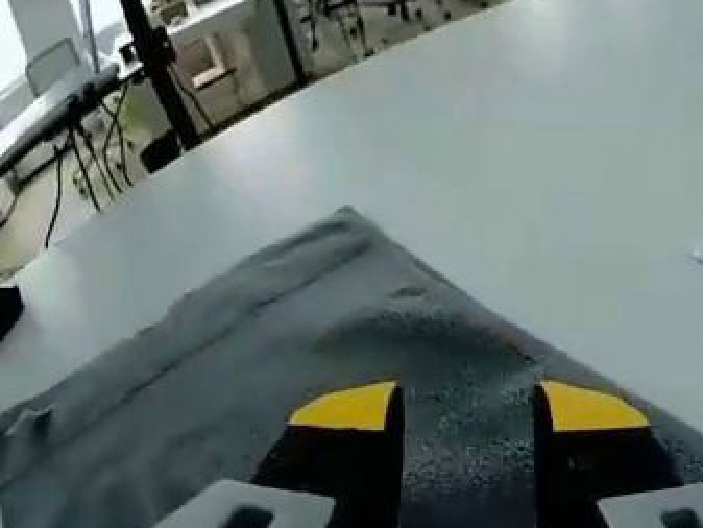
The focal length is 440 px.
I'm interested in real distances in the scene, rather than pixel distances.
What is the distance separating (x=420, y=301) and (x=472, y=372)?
0.05 meters

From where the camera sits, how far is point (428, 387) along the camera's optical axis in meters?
0.19

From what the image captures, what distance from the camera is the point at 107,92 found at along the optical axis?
1.455ft

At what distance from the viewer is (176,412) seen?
0.22 meters

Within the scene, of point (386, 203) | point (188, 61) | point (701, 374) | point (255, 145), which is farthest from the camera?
point (188, 61)

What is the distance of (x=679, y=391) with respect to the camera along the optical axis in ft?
0.46

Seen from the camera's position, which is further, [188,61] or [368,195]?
[188,61]

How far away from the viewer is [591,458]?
0.237 ft

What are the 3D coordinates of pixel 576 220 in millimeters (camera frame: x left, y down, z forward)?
(-125, -22, 223)

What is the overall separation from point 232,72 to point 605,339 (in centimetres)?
332.4

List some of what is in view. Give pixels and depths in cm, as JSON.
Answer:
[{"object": "table", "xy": [645, 122], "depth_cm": 26.0}]

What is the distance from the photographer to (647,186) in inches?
8.61

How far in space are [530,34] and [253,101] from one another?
261.8cm

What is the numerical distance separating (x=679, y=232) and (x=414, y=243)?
5.98 inches

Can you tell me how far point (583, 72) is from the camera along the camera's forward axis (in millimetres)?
339

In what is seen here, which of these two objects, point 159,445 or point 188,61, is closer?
point 159,445

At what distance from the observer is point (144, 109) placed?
7.843 ft

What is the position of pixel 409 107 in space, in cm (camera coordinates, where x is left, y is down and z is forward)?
(-5.1, -14.2, 38.1)
